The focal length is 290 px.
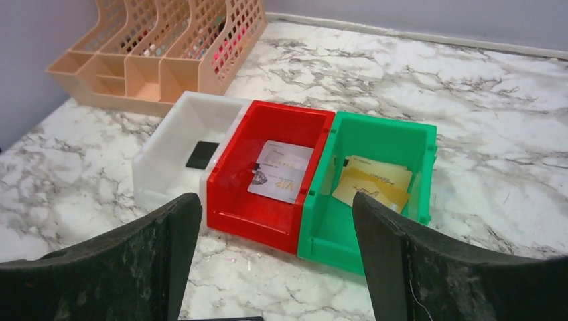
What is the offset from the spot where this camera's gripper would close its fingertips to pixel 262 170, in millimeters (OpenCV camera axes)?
(-29, -7, 277)

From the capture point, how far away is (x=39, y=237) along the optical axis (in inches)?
17.08

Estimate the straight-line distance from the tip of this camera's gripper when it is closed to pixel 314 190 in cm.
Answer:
16.7

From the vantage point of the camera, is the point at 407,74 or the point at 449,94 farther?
the point at 407,74

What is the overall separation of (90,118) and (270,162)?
0.411 metres

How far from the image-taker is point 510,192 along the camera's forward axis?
355 mm

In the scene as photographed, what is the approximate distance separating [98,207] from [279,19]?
1.782 ft

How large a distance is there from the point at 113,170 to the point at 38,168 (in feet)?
0.533

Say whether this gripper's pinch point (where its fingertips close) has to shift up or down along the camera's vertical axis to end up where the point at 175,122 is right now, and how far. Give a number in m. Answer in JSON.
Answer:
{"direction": "up", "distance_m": 0.078}

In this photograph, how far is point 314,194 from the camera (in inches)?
12.36

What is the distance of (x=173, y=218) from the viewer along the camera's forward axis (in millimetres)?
114

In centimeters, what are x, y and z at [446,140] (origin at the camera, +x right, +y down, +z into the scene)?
(23.1, -3.2, 41.5)

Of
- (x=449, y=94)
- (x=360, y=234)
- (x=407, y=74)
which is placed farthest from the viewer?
(x=407, y=74)

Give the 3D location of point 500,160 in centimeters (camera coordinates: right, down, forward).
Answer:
(28.6, -0.2, 38.2)

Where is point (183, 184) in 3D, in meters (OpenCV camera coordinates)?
(-0.155, 0.034, 0.442)

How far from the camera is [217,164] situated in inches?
13.99

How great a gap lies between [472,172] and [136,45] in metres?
0.686

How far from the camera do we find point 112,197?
17.87 inches

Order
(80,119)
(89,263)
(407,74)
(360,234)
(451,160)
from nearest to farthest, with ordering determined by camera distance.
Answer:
(89,263), (360,234), (451,160), (407,74), (80,119)

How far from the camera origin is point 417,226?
0.317ft

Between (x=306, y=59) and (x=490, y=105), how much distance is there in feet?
1.070

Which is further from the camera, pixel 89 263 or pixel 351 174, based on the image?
pixel 351 174

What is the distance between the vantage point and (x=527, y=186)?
0.356 metres

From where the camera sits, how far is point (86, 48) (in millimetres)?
606

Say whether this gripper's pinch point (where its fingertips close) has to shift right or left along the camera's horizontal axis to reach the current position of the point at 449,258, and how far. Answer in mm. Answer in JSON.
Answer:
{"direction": "right", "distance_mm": 42}

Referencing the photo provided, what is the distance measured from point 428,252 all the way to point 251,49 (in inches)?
24.49

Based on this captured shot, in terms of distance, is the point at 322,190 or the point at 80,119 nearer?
the point at 322,190
